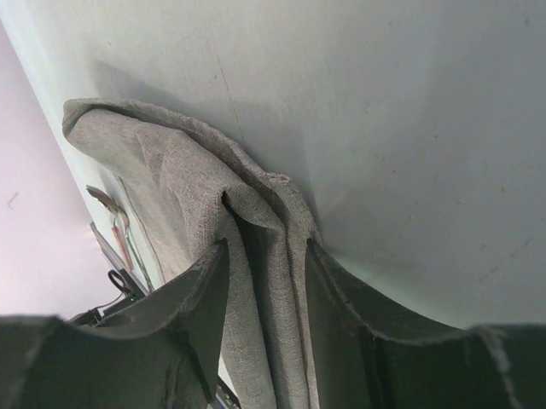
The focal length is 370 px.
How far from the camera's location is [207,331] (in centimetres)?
9.5

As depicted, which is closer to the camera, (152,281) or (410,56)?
(410,56)

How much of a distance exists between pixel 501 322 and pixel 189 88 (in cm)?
15.6

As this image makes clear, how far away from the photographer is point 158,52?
0.187m

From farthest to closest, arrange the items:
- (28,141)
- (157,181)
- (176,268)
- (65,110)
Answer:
1. (28,141)
2. (176,268)
3. (65,110)
4. (157,181)

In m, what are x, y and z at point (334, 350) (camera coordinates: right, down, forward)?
(0.014, 0.034, 0.085)

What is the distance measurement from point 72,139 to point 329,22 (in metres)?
0.244

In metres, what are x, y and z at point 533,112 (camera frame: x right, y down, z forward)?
(0.050, -0.018, 0.070)

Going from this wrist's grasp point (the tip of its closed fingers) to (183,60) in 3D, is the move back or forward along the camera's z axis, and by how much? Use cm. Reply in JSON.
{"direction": "forward", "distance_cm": 1.9}

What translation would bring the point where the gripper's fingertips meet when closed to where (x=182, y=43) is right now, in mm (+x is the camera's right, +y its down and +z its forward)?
(-38, -89, 14)

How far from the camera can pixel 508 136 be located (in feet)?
0.248

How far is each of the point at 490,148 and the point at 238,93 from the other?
0.095 m

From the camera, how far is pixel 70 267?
2.830 feet

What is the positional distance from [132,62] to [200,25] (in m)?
0.093

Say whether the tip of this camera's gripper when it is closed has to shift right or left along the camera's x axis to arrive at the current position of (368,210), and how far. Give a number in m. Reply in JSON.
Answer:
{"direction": "right", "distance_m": 0.033}

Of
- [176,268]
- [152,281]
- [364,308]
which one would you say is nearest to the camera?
[364,308]

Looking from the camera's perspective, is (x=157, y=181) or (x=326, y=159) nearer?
(x=326, y=159)

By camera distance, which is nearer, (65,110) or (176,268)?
(65,110)

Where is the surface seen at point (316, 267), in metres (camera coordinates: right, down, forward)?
(0.014, 0.020, 0.116)

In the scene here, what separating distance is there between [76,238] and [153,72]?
0.771m

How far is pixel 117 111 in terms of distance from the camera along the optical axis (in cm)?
24.6

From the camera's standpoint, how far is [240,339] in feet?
0.550

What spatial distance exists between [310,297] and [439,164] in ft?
0.216

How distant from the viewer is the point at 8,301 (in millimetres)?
796

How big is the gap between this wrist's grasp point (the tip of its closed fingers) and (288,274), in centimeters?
1.8

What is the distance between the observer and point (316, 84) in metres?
0.111

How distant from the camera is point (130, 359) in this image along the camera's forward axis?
0.047 m
